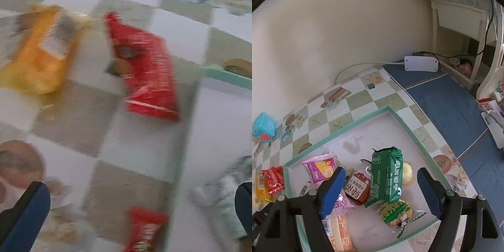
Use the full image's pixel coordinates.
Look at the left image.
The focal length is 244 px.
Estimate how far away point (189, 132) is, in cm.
20.5
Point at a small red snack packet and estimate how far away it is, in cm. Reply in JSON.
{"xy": [144, 234], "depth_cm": 16.8}
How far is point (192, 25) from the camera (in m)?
0.262
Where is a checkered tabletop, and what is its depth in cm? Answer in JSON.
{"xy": [82, 119], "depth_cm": 20.9}
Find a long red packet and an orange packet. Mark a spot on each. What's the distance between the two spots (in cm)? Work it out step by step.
Long red packet: pixel (146, 71), depth ≈ 16.6 cm
Orange packet: pixel (43, 56), depth ≈ 18.1 cm
Difference in the image plane ≈ 8.4 cm
Depth difference = 18.1 - 16.6 = 1.5 cm
Distance = sqrt(difference in the image plane^2 + depth difference^2) = sqrt(8.4^2 + 1.5^2) = 8.5 cm
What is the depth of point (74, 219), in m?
0.178
